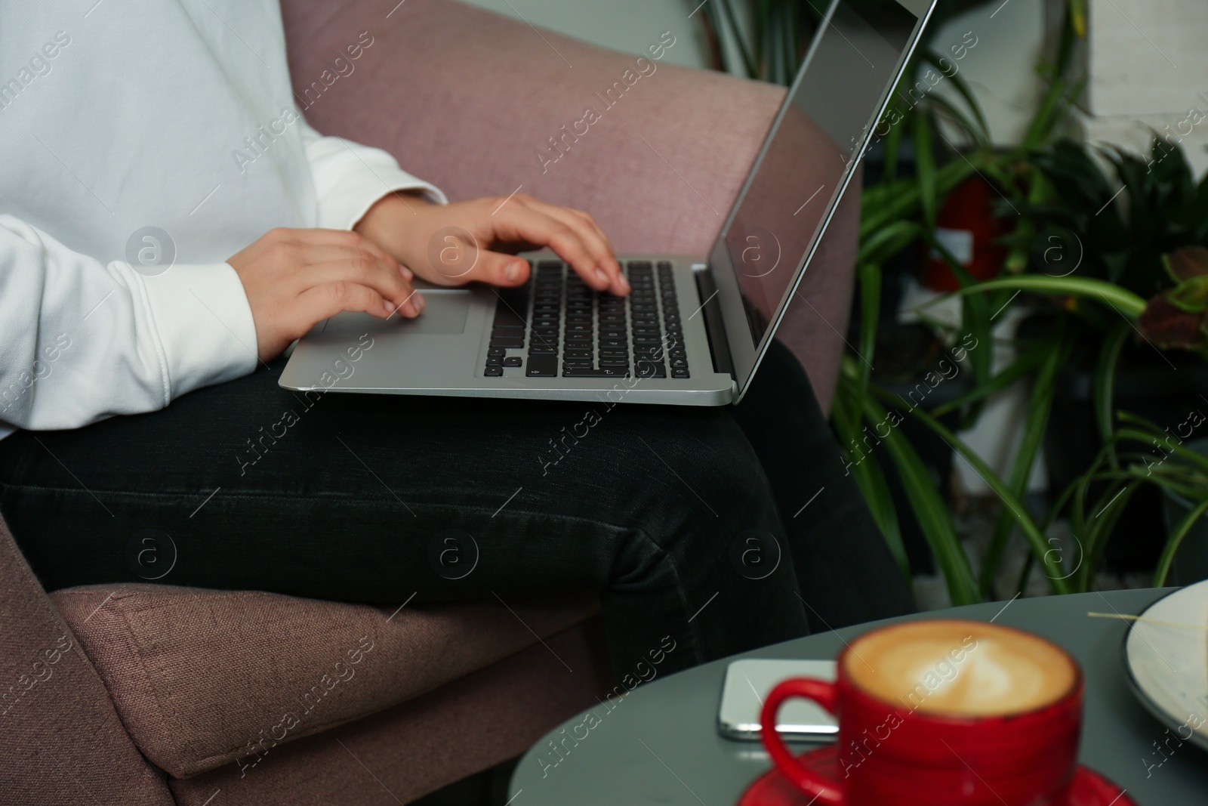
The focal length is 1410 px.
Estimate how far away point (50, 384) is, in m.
1.089
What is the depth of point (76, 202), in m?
1.212
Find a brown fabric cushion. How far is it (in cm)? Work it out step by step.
Location: (279, 662)
Endpoints: (100, 672), (593, 609)
Apparent span = √((593 - 100)² + (672 - 609)²) = 497 px
True span ≈ 38.2 cm
Depth = focal length · true span / apparent span = 1410 · 38.2 / 497 = 108.4 cm
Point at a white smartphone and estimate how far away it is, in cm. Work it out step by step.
Location: (759, 687)
Endpoints: (722, 695), (833, 718)
Apparent span = √((833 - 722)² + (718 - 695)²) = 113 px
True span ≈ 6.6 cm
Depth = focal length · true span / apparent span = 1410 · 6.6 / 113 = 82.4 cm
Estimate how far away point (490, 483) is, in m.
1.059
